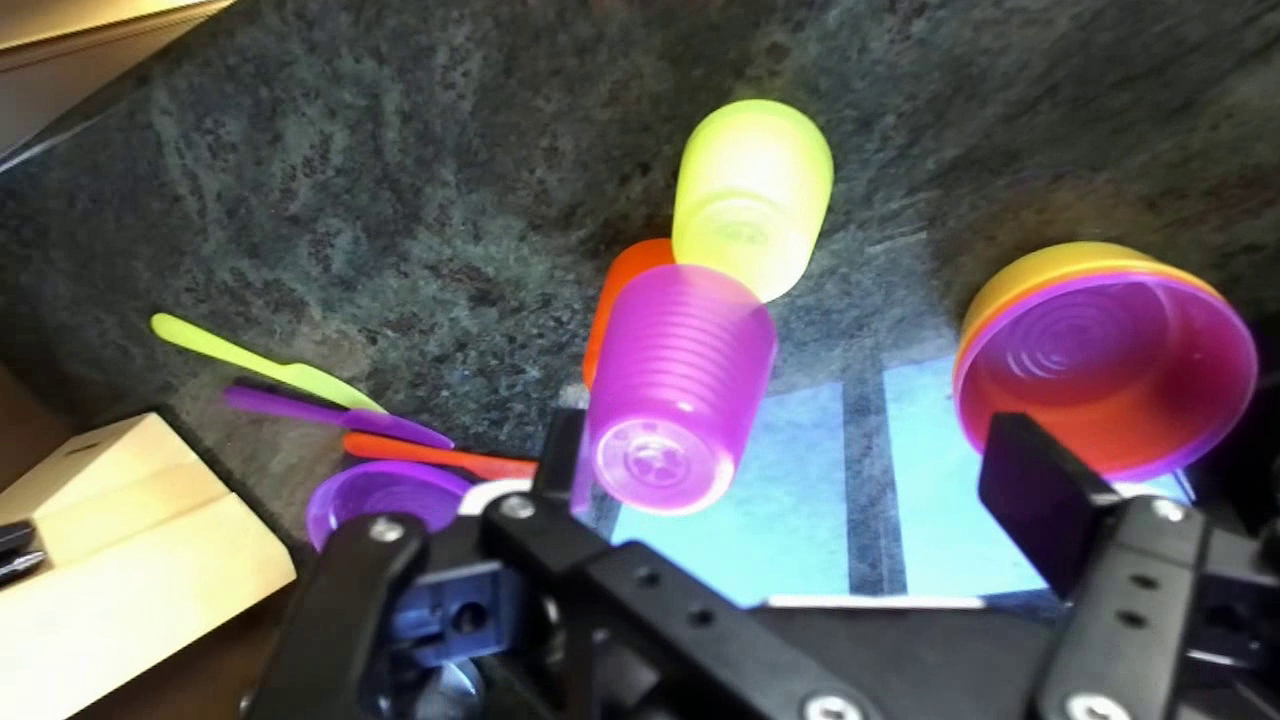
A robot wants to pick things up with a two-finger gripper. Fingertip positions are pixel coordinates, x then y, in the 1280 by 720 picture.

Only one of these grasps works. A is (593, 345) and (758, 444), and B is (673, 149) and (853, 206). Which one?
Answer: A

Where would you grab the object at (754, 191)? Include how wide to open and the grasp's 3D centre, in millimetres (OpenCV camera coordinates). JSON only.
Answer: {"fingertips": [[585, 349], [772, 414]], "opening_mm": 75, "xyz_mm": [12, 7, 277]}

